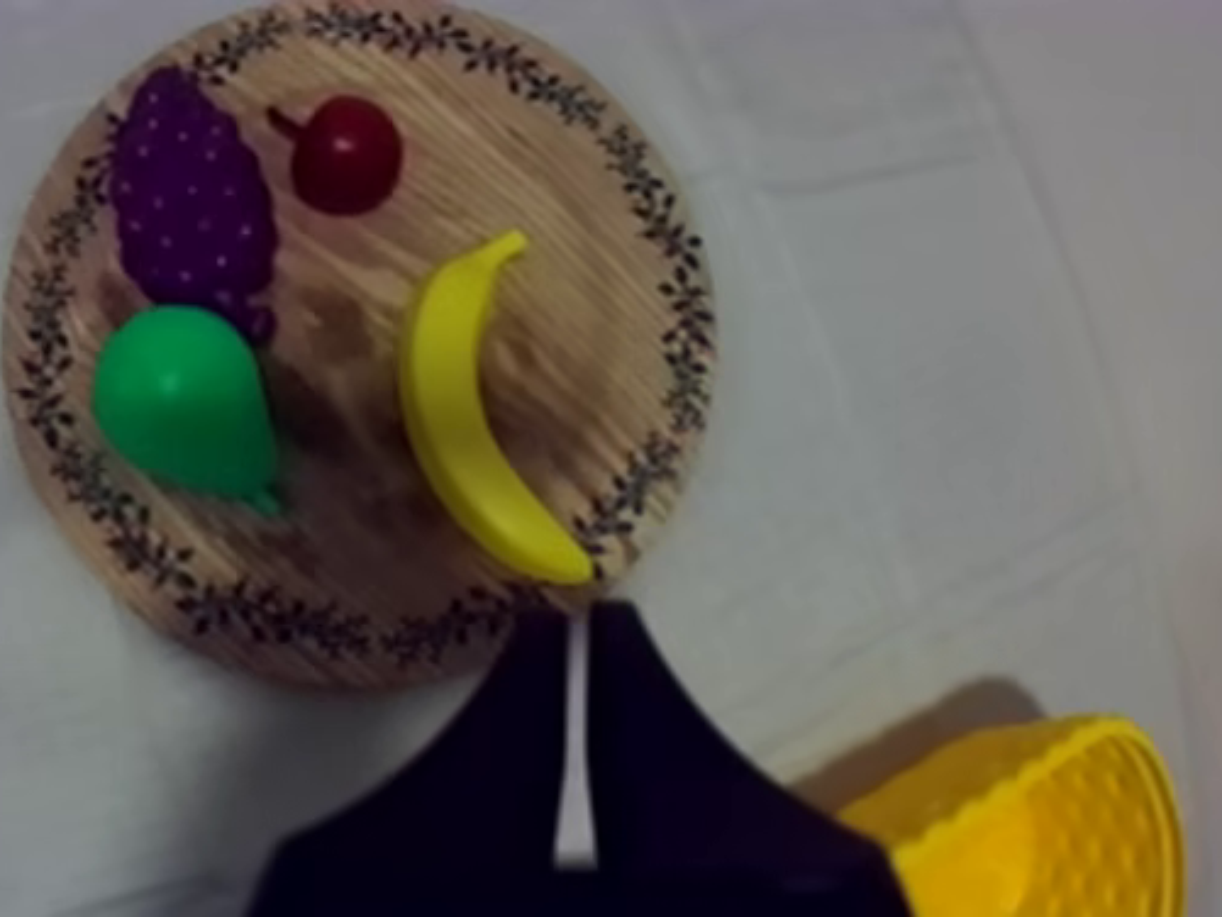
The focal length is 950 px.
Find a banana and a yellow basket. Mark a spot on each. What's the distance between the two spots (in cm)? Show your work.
Banana: at (489, 498), depth ≈ 34.9 cm
Yellow basket: at (1023, 825), depth ≈ 45.1 cm
Gap across the image ≈ 32.3 cm
Depth gap = 45.1 - 34.9 = 10.2 cm
Distance = sqrt(gap across the image^2 + depth gap^2) = sqrt(32.3^2 + 10.2^2) = 33.9 cm
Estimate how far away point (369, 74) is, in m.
0.387
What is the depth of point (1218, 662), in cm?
49.5
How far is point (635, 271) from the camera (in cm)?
41.2
